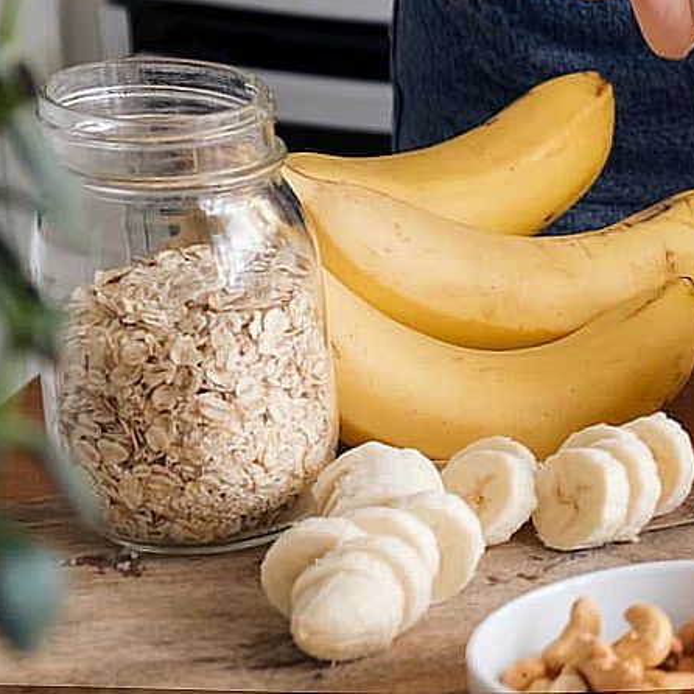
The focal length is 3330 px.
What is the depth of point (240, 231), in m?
1.086
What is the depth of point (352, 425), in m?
1.132
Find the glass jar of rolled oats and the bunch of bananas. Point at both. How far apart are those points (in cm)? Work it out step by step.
Glass jar of rolled oats: at (184, 308), depth ≈ 106.3 cm
Bunch of bananas: at (506, 283), depth ≈ 118.4 cm
Gap across the image ≈ 9.3 cm
Depth gap = 118.4 − 106.3 = 12.1 cm
Total distance = √(gap across the image² + depth gap²) = √(9.3² + 12.1²) = 15.3 cm
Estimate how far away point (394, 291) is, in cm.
116.0
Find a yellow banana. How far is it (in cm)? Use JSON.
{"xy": [512, 268], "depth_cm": 118.9}
